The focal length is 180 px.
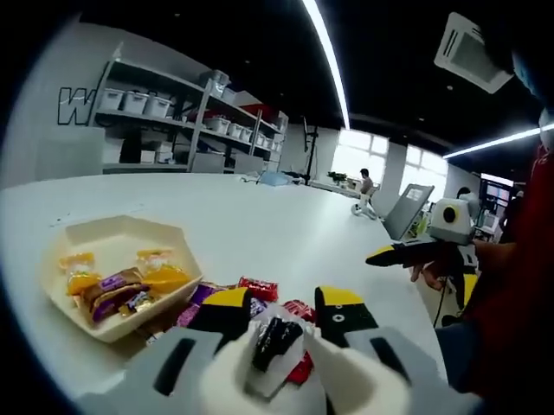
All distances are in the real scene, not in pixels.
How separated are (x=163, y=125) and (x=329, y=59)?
2.419 metres

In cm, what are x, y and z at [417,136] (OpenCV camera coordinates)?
(394.9, -206.9, 383.2)

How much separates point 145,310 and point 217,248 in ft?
0.610

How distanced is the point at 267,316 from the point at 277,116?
16.623ft

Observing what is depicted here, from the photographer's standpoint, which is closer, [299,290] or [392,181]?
[299,290]

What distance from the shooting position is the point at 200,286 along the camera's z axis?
0.528 ft

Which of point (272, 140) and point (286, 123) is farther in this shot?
point (286, 123)

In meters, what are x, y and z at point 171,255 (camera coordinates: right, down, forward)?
(-0.133, 0.058, 0.190)

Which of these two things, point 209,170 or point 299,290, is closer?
point 299,290

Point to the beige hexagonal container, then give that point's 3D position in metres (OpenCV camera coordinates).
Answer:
[130, 232], at (-0.225, 0.036, 0.203)

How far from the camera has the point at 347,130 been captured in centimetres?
510.1

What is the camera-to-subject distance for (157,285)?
130mm

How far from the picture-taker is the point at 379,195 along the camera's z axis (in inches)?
194.61

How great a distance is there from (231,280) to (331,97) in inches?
176.98

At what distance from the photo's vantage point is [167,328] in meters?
0.098

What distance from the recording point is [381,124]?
4.238 meters

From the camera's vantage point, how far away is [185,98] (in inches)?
90.04

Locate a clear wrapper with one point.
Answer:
(275,339)

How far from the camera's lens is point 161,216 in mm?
334

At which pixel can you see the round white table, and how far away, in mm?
(277, 220), 489 mm
